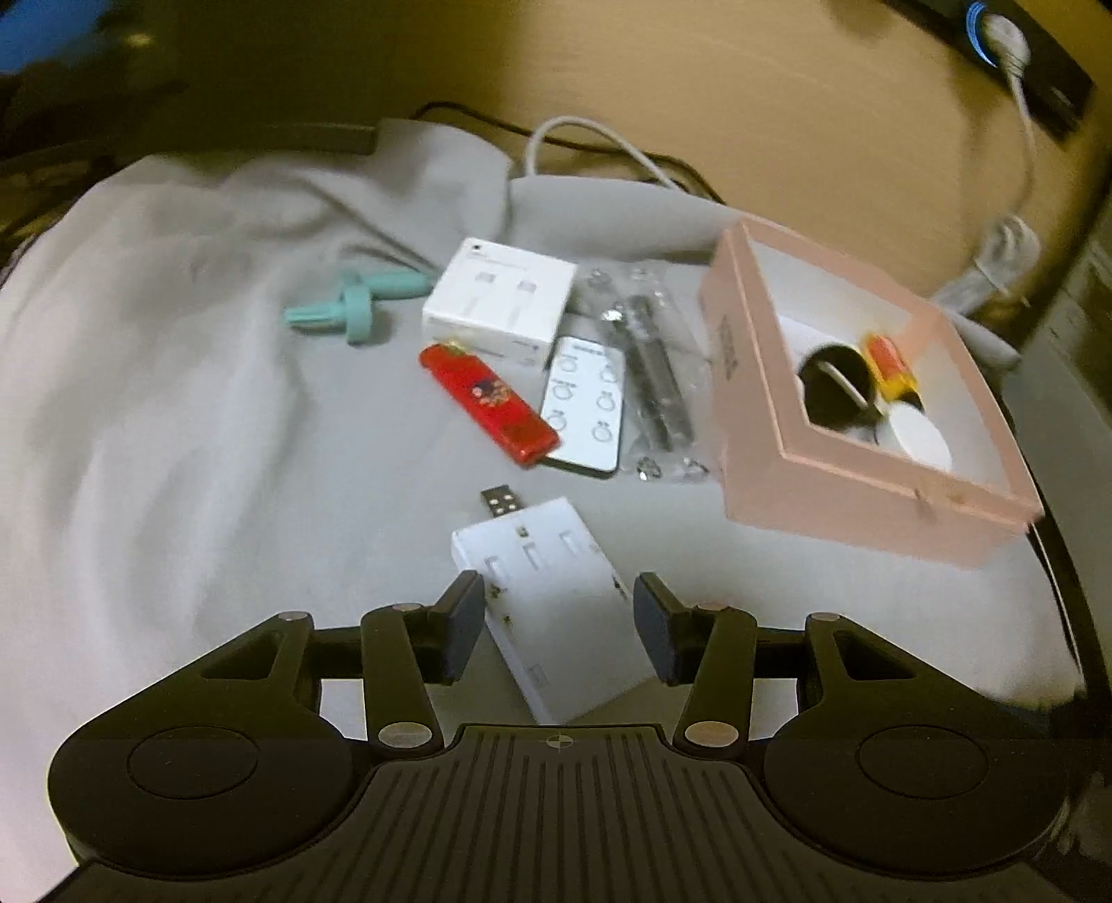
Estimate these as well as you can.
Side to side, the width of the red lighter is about 2.3 centimeters.
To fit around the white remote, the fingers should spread 4.0 centimeters.
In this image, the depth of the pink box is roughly 19.3 centimeters.
